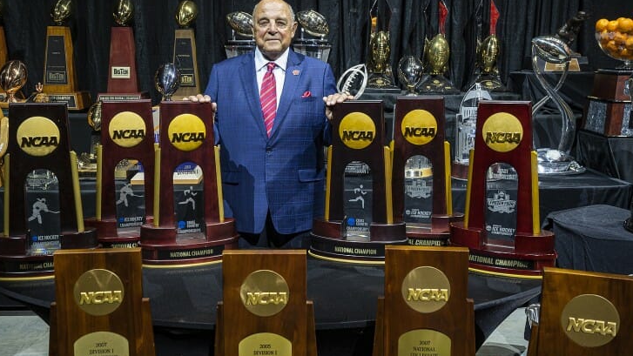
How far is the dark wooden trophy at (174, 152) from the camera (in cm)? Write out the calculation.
Edge pixels: (189, 101), (189, 265)
Physical size ≈ 38.7 cm
Apparent size = 265 − 101 = 164 px
Focal length ≈ 660 px
Distance = focal length × physical size / apparent size = 660 × 38.7 / 164 = 155.7 cm
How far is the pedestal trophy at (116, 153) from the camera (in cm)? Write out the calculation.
Edge pixels: (133, 100), (120, 247)
Physical size ≈ 35.9 cm
Apparent size = √((133 − 120)² + (247 − 100)²) = 148 px
Distance = focal length × physical size / apparent size = 660 × 35.9 / 148 = 160.1 cm
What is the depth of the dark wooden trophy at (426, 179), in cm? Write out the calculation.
Edge pixels: (417, 96), (424, 245)
Physical size ≈ 36.9 cm
Apparent size = √((424 − 417)² + (245 − 96)²) = 149 px
Distance = focal length × physical size / apparent size = 660 × 36.9 / 149 = 163.4 cm
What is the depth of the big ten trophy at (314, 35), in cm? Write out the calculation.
Edge pixels: (312, 9), (312, 57)
Physical size ≈ 26.4 cm
Apparent size = 57 − 9 = 48 px
Distance = focal length × physical size / apparent size = 660 × 26.4 / 48 = 363.0 cm
